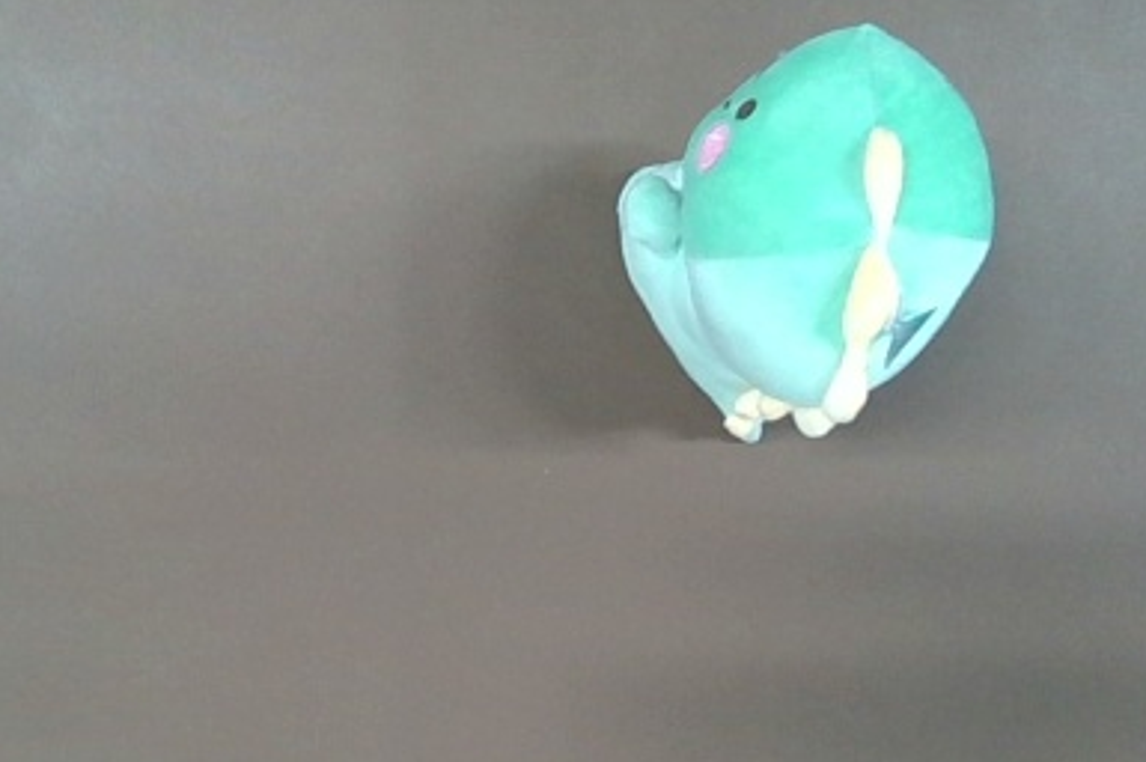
**When the plush is dragged toward the photo's centre, which side of it trails, right or left? Return JSON.**
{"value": "right"}

**If this photo were placed immediately to the left of another photo, would the plush be closer to the join than to this photo's outer edge? Return JSON.**
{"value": "yes"}

